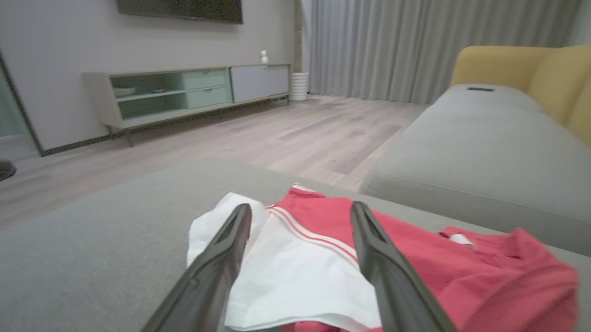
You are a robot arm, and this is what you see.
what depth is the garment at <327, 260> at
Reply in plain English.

The garment at <327, 260> sits about 0.22 m away.

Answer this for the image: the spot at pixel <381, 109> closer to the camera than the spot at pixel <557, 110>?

nope

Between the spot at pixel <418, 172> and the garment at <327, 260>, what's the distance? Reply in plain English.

Roughly 0.41 m.

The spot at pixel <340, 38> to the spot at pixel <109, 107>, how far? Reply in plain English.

They're about 3.07 m apart.

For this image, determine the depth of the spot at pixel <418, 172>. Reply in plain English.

Roughly 0.54 m.

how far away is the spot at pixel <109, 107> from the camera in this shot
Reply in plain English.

The spot at pixel <109, 107> sits about 1.69 m away.

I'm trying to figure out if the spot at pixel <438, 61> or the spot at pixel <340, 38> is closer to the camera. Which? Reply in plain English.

Should be the spot at pixel <438, 61>.

